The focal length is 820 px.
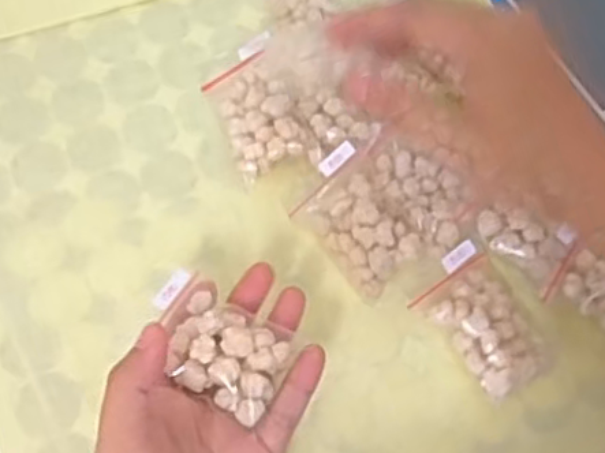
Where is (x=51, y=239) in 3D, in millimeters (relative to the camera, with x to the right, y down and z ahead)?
(-125, 6, 415)

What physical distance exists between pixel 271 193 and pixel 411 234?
7.6cm

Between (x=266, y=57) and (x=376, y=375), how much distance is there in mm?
176

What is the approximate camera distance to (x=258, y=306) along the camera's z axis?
0.357m

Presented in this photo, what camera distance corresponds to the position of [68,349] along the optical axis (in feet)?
1.280

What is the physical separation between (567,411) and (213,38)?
0.270 metres

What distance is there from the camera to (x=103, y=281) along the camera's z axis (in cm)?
40.5

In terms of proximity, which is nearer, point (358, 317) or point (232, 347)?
point (232, 347)

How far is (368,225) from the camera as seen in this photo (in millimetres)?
393

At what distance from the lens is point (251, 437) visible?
0.327m

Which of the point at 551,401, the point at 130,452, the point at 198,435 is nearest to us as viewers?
the point at 130,452

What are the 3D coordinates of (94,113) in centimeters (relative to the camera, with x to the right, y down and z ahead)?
(-11.0, -6.0, 44.2)

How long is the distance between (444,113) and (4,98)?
233 millimetres

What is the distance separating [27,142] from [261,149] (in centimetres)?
12.5

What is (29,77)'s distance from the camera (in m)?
0.452

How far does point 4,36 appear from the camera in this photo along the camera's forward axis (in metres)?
0.464

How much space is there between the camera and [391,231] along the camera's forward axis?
1.292ft

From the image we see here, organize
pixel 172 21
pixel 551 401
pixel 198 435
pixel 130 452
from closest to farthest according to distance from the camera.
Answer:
1. pixel 130 452
2. pixel 198 435
3. pixel 551 401
4. pixel 172 21

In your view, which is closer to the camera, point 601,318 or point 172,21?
point 601,318

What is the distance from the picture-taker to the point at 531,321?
39.2 cm

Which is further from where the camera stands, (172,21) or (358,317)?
(172,21)

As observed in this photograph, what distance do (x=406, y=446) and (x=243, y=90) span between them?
196 mm

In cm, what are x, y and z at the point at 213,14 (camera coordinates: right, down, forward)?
(-5.0, -12.0, 46.8)
